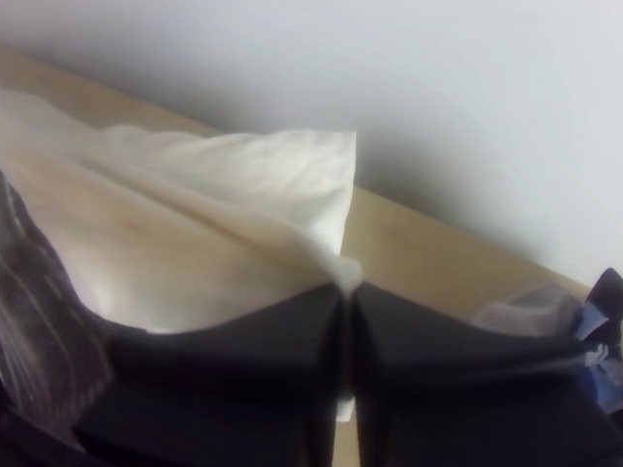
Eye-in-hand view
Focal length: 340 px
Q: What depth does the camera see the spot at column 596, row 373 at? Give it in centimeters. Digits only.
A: 11.2
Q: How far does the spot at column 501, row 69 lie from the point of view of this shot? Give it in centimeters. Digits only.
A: 27.9
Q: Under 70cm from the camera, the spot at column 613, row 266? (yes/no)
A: Yes
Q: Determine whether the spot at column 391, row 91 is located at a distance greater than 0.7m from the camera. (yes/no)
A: No
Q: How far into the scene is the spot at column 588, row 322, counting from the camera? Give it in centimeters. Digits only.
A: 15.2
